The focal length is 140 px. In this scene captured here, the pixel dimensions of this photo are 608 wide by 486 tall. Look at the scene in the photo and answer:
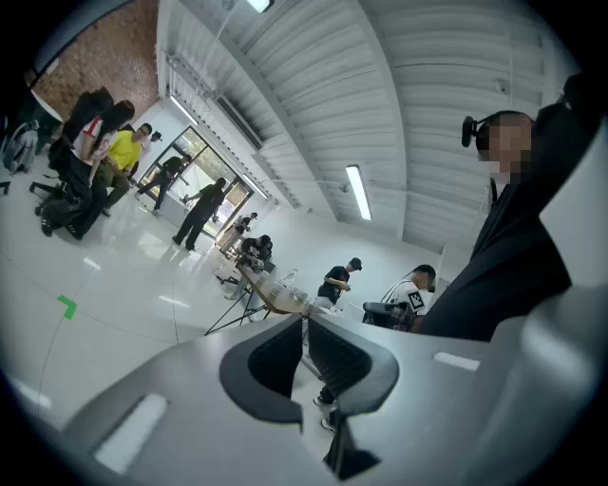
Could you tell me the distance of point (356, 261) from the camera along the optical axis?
238.0 cm

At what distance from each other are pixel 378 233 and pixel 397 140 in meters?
2.17

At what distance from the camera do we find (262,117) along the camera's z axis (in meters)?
2.23

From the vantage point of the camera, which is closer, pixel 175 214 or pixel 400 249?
pixel 400 249

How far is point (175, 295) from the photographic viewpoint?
117.7 cm

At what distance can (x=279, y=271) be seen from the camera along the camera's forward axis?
392.9 centimetres

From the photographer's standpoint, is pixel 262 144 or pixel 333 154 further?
pixel 262 144

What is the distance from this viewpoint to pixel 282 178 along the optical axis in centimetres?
407.8

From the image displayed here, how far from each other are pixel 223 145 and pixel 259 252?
422.4 cm

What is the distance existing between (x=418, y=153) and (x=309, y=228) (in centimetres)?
325.3

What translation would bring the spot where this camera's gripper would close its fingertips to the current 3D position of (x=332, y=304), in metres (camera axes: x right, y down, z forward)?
(0.461, 0.945, 2.070)

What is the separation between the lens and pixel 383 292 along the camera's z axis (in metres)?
2.39

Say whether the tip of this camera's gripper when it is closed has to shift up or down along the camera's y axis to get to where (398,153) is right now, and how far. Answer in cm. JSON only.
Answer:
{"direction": "up", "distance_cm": 112.1}

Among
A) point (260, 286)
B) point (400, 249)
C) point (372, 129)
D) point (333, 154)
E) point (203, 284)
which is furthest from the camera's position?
point (400, 249)

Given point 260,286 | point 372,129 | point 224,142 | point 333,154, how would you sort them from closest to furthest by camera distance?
1. point 260,286
2. point 372,129
3. point 333,154
4. point 224,142

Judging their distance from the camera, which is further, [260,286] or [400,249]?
[400,249]

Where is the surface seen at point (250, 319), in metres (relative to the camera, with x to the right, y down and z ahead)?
(-0.758, 1.118, 1.866)

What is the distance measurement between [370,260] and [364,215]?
0.98m

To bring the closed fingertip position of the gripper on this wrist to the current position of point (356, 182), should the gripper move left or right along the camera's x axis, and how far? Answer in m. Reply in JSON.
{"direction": "right", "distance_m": 0.785}

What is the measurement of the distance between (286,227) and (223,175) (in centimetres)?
315.2

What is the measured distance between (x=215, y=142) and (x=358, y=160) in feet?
15.25

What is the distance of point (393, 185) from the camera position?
6.656 ft

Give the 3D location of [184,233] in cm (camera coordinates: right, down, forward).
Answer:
(-235.4, -18.7, 239.4)

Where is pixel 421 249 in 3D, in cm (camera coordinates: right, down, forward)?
(238.7, 13.7, 241.5)

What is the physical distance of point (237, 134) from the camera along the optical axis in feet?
8.28

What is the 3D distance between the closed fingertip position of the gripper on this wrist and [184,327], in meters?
1.49

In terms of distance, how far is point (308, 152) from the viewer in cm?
247.5
